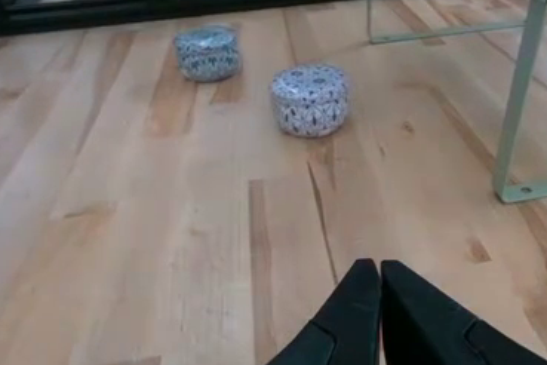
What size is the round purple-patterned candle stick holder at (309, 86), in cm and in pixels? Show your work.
Physical size ≈ 5.8 cm
Opposite edges: (272, 100), (347, 100)
Size in pixels = 347 − 272 = 75 px
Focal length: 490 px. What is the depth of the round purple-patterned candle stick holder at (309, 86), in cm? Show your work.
Distance = focal length × physical size ÷ size in pixels = 490 × 5.8 ÷ 75 = 37.9 cm
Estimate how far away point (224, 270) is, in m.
0.272
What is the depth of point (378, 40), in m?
0.544
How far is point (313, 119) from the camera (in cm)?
36.7
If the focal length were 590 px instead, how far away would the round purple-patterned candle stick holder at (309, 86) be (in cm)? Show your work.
Distance = focal length × physical size ÷ size in pixels = 590 × 5.8 ÷ 75 = 45.6 cm
